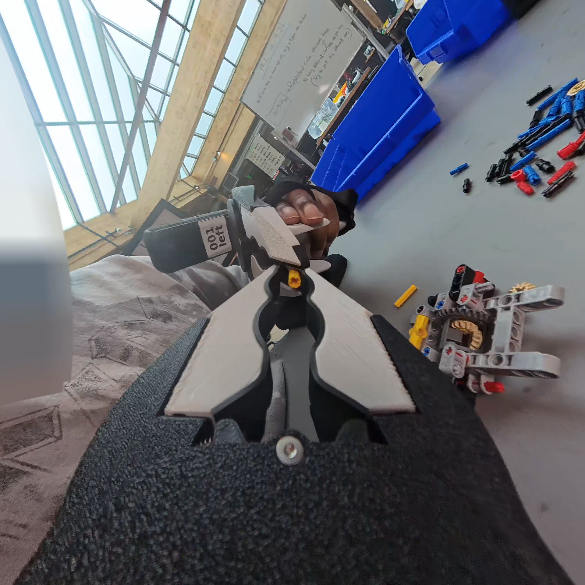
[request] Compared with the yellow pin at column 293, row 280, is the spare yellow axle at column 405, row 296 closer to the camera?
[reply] No.
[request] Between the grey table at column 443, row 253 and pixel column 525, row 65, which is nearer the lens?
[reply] grey table at column 443, row 253
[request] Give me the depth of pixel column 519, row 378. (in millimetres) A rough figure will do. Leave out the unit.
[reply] 119
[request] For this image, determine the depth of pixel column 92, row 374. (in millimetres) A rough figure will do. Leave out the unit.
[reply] 209
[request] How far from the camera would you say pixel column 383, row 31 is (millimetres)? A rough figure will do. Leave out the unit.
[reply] 4188
